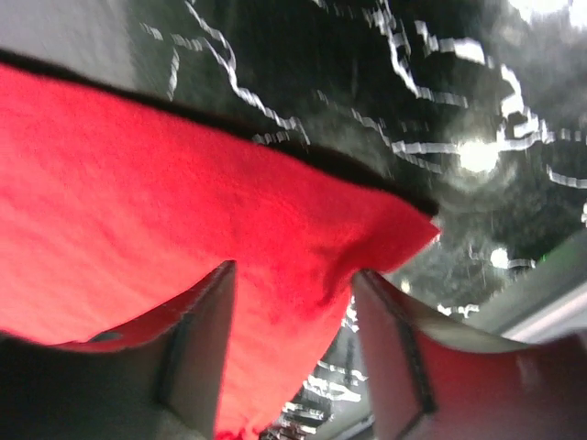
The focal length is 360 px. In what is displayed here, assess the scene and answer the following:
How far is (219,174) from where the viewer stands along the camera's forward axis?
131 mm

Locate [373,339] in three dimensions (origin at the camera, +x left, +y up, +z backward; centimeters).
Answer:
(-2.4, -3.6, -11.3)

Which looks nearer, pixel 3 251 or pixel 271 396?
pixel 3 251

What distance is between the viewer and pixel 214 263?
0.17m

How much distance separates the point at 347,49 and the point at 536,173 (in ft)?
0.21

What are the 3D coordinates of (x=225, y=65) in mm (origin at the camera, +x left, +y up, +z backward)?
(21, 45, -102)

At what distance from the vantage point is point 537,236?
120 mm

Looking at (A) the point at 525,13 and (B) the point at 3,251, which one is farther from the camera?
(B) the point at 3,251

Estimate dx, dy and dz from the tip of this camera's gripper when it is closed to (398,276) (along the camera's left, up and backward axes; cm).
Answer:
(-4.4, -0.2, 0.0)

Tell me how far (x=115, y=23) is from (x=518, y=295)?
0.585 ft

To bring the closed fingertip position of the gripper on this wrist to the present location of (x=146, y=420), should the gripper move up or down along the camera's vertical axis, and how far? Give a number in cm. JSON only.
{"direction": "down", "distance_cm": 1.7}

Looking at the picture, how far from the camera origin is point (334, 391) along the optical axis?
0.25 meters

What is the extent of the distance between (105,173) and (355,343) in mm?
149

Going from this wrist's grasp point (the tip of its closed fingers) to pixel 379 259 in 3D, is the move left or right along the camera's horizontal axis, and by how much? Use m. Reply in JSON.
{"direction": "right", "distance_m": 0.034}

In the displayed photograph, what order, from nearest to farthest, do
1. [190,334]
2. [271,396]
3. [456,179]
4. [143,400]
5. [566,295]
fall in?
[143,400]
[190,334]
[456,179]
[566,295]
[271,396]

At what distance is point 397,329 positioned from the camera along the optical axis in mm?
86

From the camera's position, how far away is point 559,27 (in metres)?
0.08

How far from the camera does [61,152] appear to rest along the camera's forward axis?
0.460 ft

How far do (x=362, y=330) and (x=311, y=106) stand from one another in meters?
0.08

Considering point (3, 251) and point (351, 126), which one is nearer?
point (351, 126)

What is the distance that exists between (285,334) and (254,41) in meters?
0.15

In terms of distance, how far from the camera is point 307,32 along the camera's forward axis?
9.1 cm

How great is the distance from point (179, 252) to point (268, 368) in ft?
0.37

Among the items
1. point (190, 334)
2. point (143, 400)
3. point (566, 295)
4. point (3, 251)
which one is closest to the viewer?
point (143, 400)

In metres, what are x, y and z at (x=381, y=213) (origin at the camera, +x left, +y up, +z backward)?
(-0.029, 0.004, -0.125)

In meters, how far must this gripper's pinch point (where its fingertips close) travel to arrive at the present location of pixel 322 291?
0.02

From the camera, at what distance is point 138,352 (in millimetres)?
61
